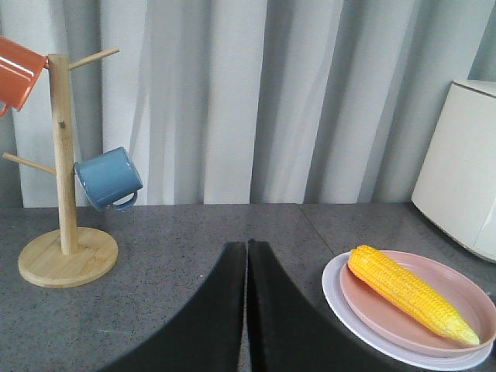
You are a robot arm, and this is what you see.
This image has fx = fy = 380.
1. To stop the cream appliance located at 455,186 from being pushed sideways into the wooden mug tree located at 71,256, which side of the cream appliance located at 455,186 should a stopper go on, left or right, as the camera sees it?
left
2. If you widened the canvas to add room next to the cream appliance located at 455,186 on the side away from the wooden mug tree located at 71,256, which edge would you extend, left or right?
right
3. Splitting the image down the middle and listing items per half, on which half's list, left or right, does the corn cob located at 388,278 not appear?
left
